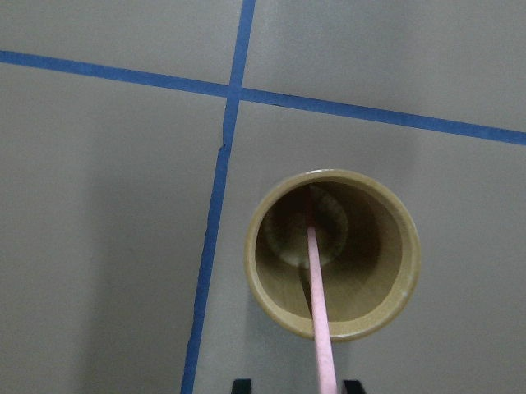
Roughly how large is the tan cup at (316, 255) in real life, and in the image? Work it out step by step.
Physical size ≈ 8.2 cm
Endpoints: (245, 255), (420, 255)
Size in pixels = 420 - 245 = 175 px
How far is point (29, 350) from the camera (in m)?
0.311
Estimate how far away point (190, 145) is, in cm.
30.5
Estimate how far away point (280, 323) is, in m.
0.180
